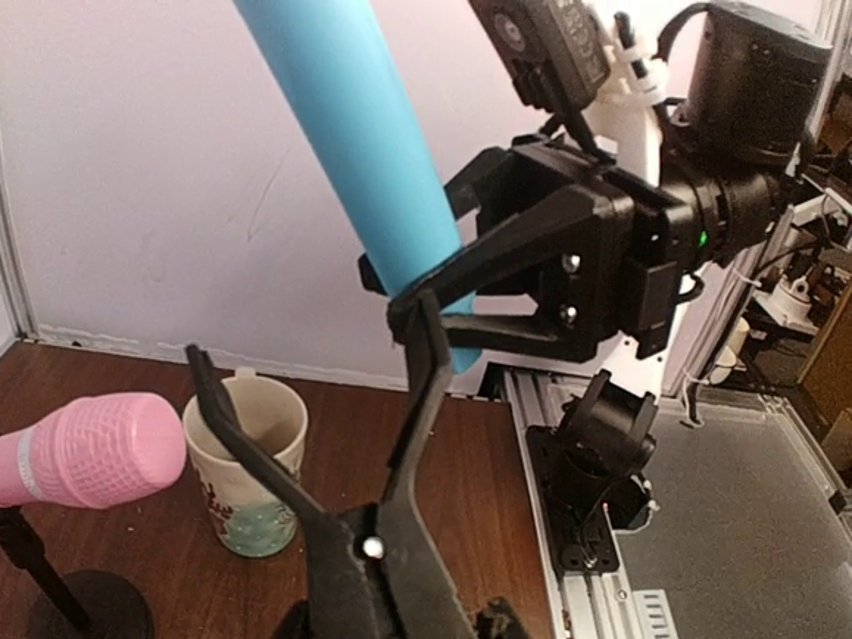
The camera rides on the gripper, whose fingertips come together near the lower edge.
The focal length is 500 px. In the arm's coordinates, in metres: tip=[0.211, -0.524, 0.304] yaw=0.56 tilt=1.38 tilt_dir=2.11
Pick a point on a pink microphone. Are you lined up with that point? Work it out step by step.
Pink microphone: pixel (64, 454)
Spot straight below the gripper: (399, 625)
Offset right in the picture ≈ -0.121 m
Offset up in the picture ≈ 0.061 m
Picture right, in the arm's axes = (cos(yaw), sin(yaw)) = (cos(0.56), sin(0.56)) = (0.847, 0.531)
Picture up, in the arm's axes = (-sin(yaw), cos(yaw)) = (-0.531, 0.847)
Move = offset right · picture right + offset up · picture up = -0.121 · (0.847, 0.531) + 0.061 · (-0.531, 0.847) = (-0.135, -0.013) m
Target = tip + move = (0.211, -0.524) + (-0.135, -0.013) = (0.076, -0.537) m
Distance to move = √((-0.135)² + (-0.013)²) = 0.136 m
Lined up (within 0.02 m)? 0.136 ≥ 0.02, so no
